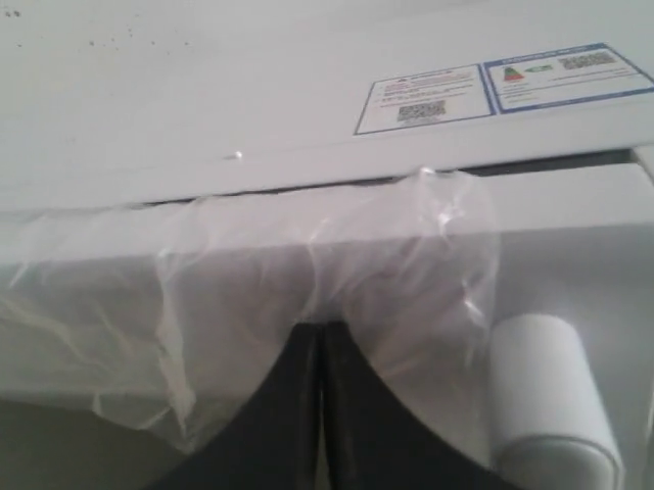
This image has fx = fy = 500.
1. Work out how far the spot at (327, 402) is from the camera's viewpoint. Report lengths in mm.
About 99 millimetres.
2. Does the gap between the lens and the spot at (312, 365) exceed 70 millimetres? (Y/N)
Y.
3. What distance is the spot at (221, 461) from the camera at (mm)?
About 64 millimetres.
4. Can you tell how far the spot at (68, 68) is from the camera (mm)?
About 471 millimetres.
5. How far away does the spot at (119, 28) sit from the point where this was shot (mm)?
About 450 millimetres.
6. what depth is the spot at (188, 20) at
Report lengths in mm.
About 438 millimetres.
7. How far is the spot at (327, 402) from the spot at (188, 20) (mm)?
About 416 millimetres.
